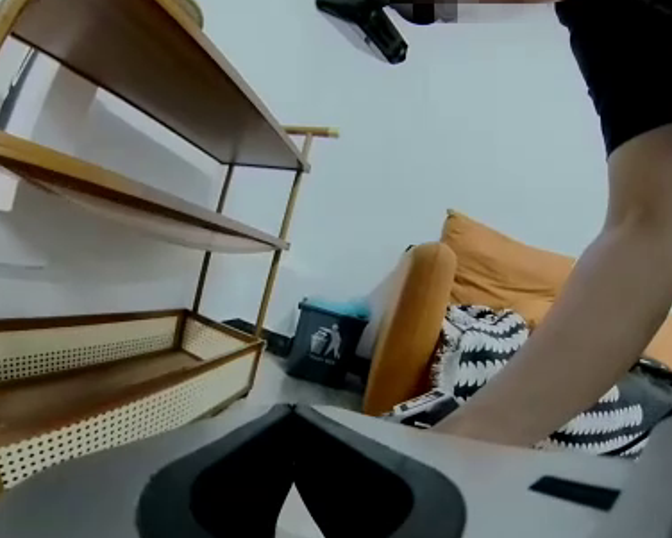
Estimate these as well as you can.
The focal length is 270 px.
distance camera the spot at pixel [258, 115] 0.426 meters.
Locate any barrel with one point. No barrel in view.
Point to a wooden shelf, then give the depth in m. [122, 199], 0.223 meters
